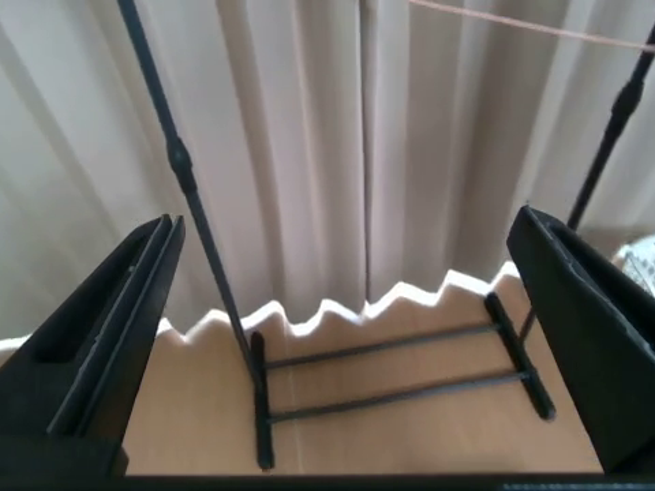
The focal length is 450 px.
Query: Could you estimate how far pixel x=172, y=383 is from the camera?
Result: That's 135.0 cm.
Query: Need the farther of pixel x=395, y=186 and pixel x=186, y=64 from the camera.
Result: Probably pixel x=395, y=186.
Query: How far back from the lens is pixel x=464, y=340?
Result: 138.9 cm.
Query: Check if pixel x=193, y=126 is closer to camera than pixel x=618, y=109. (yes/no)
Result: No
